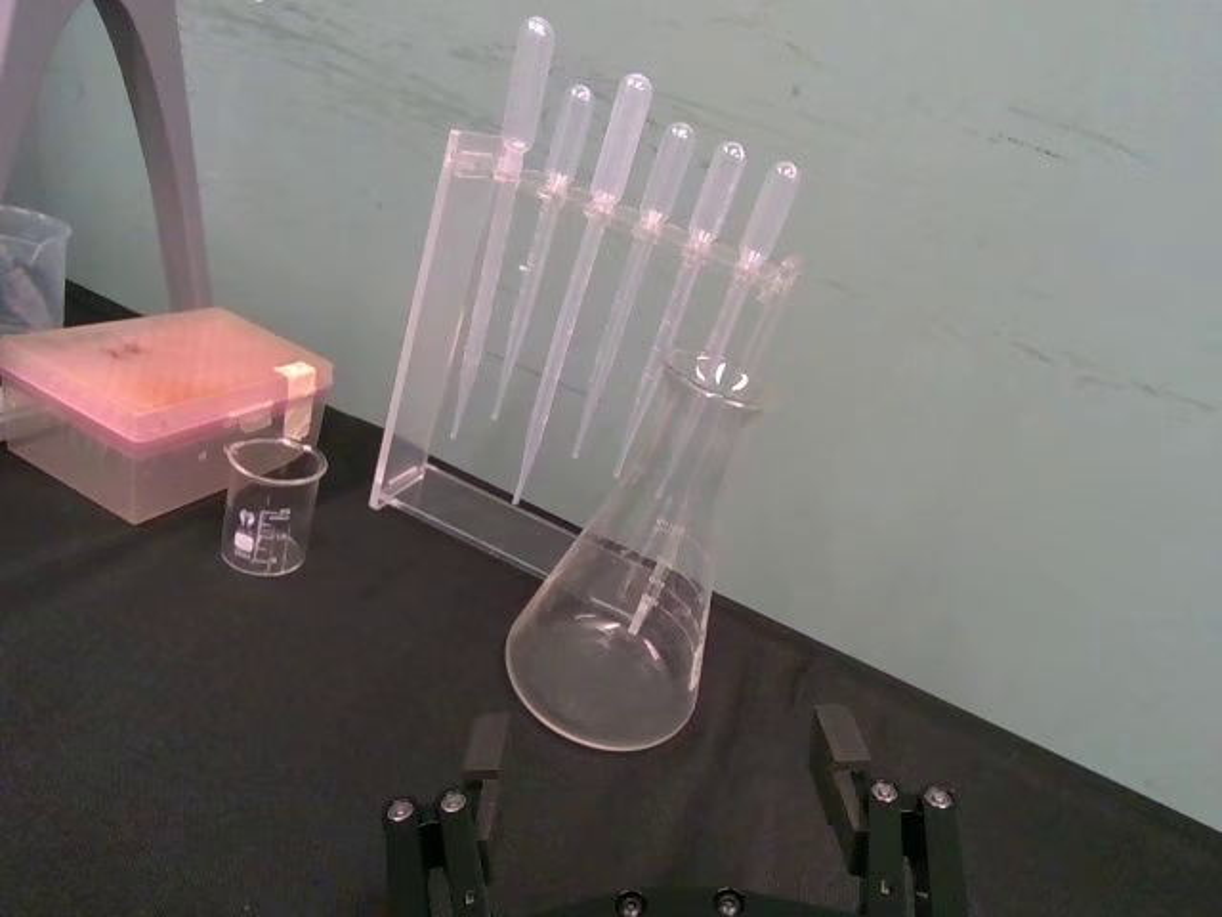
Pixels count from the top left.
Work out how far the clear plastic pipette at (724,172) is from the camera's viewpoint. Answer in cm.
Maybe 31 cm.

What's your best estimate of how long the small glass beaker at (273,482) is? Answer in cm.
I'd guess 6 cm.

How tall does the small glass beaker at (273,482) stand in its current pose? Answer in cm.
It stands 5 cm high.

